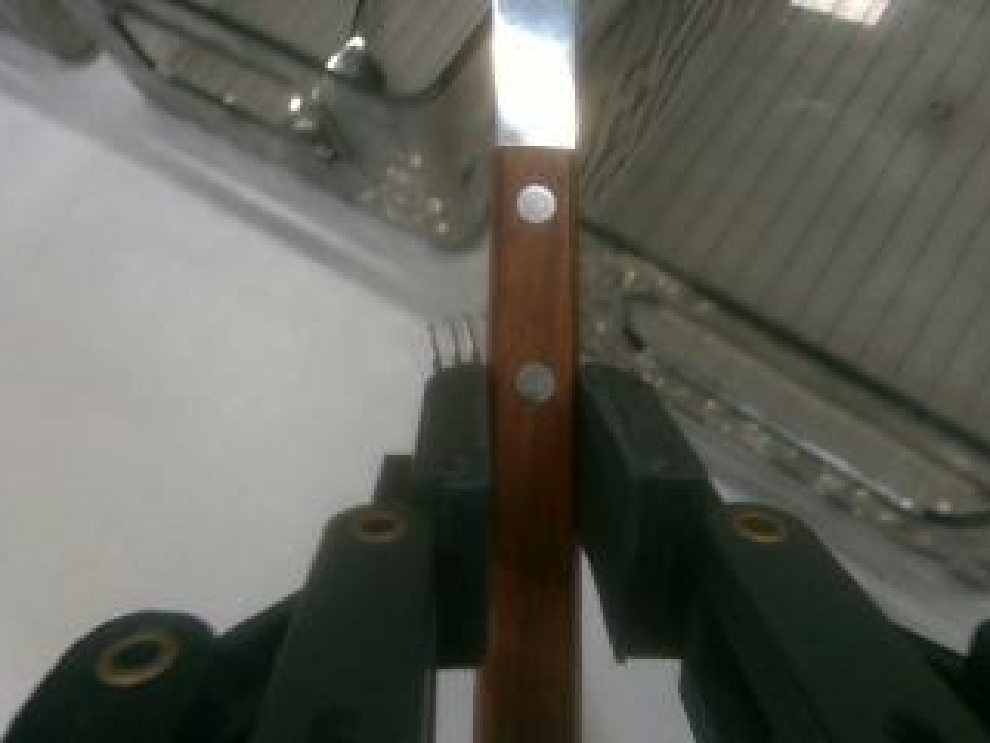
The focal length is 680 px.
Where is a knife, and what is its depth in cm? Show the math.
Position in the image: (530, 667)
Opposite edges: (493, 371), (573, 371)
Apparent size = 573 − 493 = 80 px
Real size ≈ 1.0 cm
Distance from the camera = focal length × real size / apparent size = 680 × 1.0 / 80 = 8.5 cm
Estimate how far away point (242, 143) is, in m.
0.24
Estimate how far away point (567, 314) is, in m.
0.09
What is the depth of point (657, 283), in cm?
13.1
